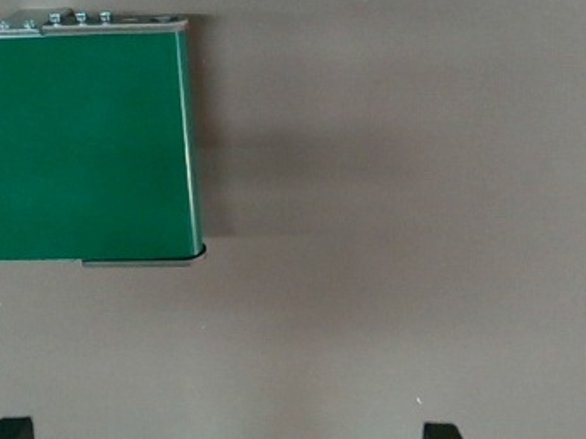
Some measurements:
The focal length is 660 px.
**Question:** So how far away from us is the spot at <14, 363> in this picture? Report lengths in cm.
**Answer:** 57.0 cm or so.

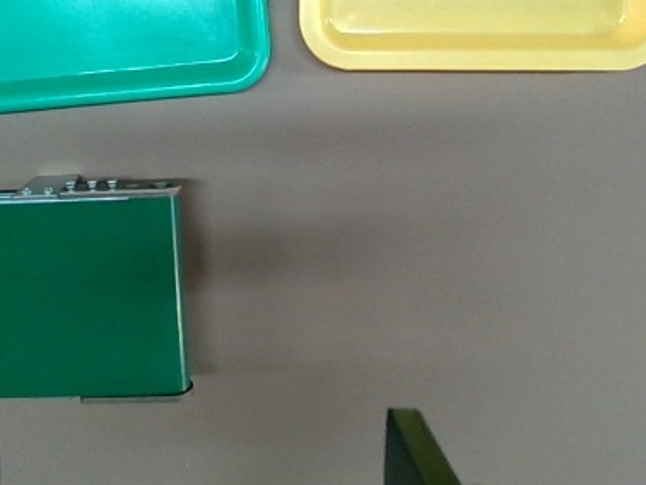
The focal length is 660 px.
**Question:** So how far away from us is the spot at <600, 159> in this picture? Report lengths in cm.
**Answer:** 53.2 cm or so.

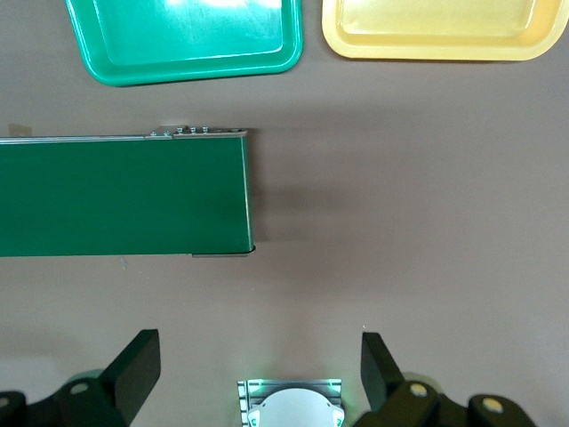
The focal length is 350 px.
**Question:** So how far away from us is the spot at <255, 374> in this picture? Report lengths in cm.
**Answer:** 63.8 cm or so.

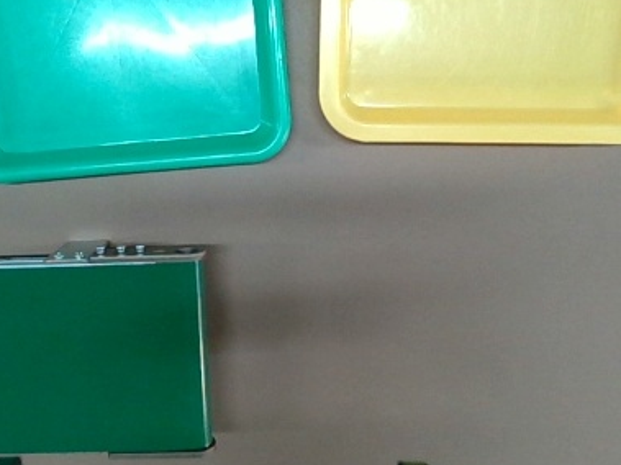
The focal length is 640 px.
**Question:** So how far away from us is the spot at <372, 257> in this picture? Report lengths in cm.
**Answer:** 52.4 cm or so.

